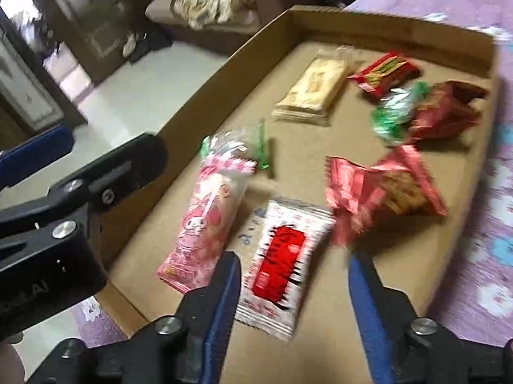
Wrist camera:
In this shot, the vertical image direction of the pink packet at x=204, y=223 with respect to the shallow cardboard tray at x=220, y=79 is down.
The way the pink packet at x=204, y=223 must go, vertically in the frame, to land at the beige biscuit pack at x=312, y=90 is up.
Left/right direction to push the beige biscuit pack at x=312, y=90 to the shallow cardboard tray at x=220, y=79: left.
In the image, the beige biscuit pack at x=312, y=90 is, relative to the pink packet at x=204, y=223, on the right.
